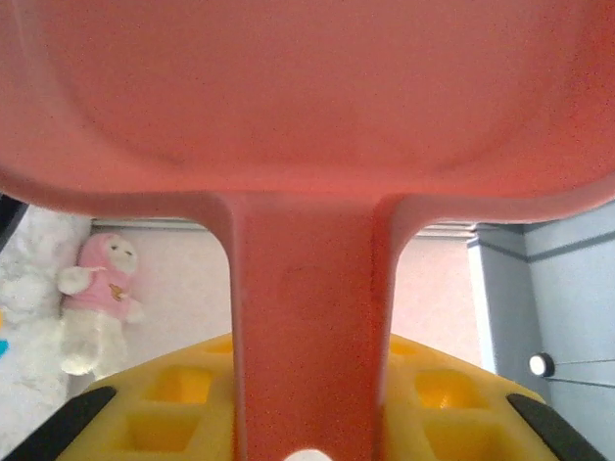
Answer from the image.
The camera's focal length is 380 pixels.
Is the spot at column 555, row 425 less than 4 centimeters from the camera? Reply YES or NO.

NO

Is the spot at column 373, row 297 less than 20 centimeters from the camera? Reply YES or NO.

YES

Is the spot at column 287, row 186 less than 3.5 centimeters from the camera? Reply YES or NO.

NO

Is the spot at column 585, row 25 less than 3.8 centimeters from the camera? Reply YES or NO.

NO

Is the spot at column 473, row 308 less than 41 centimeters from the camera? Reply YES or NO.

NO

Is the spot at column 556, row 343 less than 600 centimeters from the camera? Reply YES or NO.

YES

